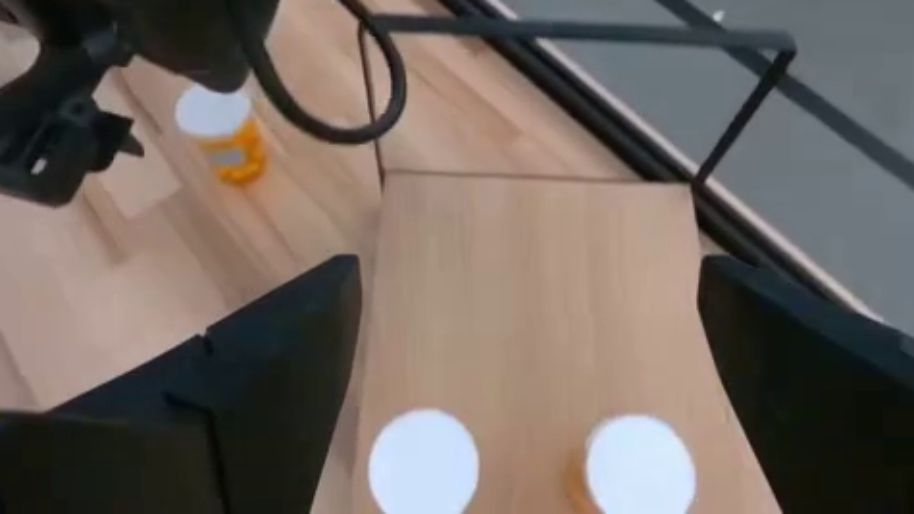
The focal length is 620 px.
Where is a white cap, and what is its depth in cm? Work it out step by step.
Pixel: (426, 455)
Edge pixels: (370, 462), (478, 462)
Span in pixels = 478 - 370 = 108 px
Real span: about 4.2 cm
Depth = focal length * real span / span in pixels = 620 * 4.2 / 108 = 24.1 cm
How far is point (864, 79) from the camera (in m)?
1.694
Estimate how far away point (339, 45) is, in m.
0.510
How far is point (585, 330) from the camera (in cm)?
35.1
